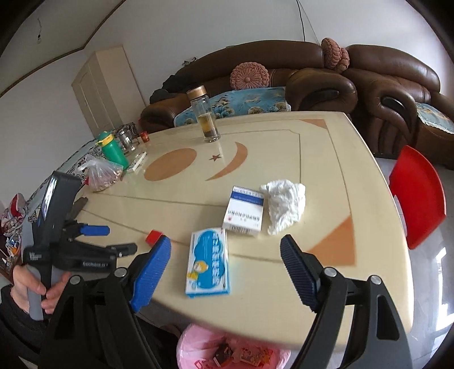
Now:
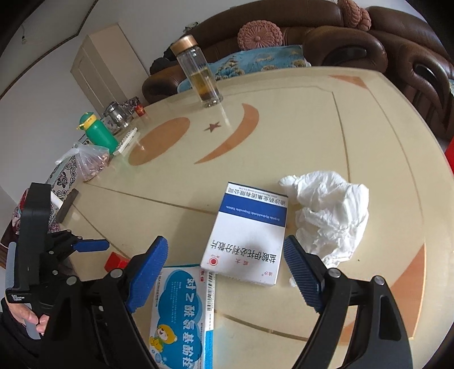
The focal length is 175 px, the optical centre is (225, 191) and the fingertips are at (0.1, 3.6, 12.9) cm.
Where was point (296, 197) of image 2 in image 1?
[268, 192]
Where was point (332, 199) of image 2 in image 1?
[285, 190]
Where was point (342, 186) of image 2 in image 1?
[290, 185]
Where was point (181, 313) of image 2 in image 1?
[210, 252]
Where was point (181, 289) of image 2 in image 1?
[209, 239]
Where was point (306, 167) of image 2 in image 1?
[275, 181]
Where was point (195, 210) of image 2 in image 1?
[211, 205]
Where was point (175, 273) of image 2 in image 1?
[204, 232]
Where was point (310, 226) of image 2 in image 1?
[274, 203]
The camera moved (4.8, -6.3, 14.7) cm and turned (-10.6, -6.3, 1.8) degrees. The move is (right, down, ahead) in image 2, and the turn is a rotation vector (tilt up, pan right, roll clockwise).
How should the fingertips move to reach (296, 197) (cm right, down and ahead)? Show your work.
In image 1: (268, 192)
Lens distortion: small
With the camera's turn undone = (268, 192) rotated by (10.6, 6.3, -1.8) degrees = (290, 157)
Disparity in y = 157 - 197 = -40 px
Pixels from centre = 157 - 191 = -34 px
Depth = (focal length * move down - pixels from centre * move ahead) / disparity = (175 * (-6.3) - (-34) * 14.7) / (-40) = (-1102.5 - (-499.8)) / (-40) = -602.7 / (-40) = 15.1 cm
Right of the camera: about 6.6 cm
Down from the camera: about 0.5 cm
Offset = (right, down, depth) - fingertips = (6.6, 0.5, 15.1) - (0.1, 3.6, 12.9) = (6.5, -3.1, 2.2) cm
If I closed now, would that point be between the fingertips? no
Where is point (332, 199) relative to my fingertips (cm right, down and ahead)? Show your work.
In image 1: (285, 190)
Lens distortion: noticeable, but triangulation still works here
With the camera's turn undone = (285, 190) rotated by (10.6, 6.3, -1.8) degrees = (308, 154)
Disparity in y = 154 - 199 = -45 px
Pixels from centre = 154 - 191 = -37 px
Depth = (focal length * move down - pixels from centre * move ahead) / disparity = (175 * (-6.3) - (-37) * 14.7) / (-45) = (-1102.5 - (-543.9)) / (-45) = -558.6 / (-45) = 12.4 cm
Right of the camera: about 8.9 cm
Down from the camera: about 0.6 cm
Offset = (right, down, depth) - fingertips = (8.9, 0.6, 12.4) - (0.1, 3.6, 12.9) = (8.8, -3.0, -0.5) cm
If I closed now, would that point be between the fingertips? no
